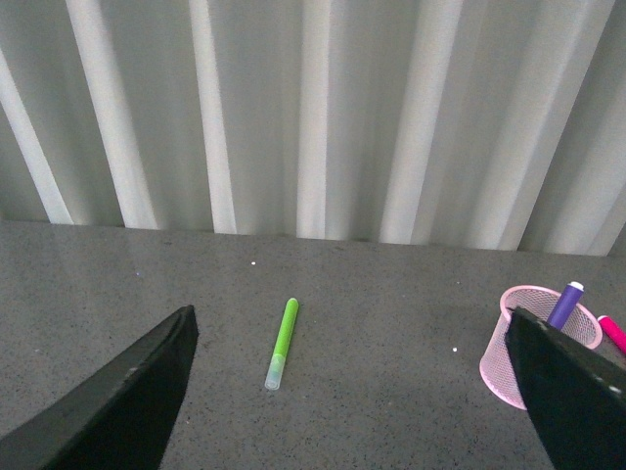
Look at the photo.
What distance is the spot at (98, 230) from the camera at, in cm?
approx. 67 centimeters
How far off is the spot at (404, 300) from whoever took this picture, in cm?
approx. 54 centimeters
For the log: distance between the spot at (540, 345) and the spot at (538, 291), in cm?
approx. 38 centimeters
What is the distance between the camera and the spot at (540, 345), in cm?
approx. 9 centimeters
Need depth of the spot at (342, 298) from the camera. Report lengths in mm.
approx. 542 millimeters
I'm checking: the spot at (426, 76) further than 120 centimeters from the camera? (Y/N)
N
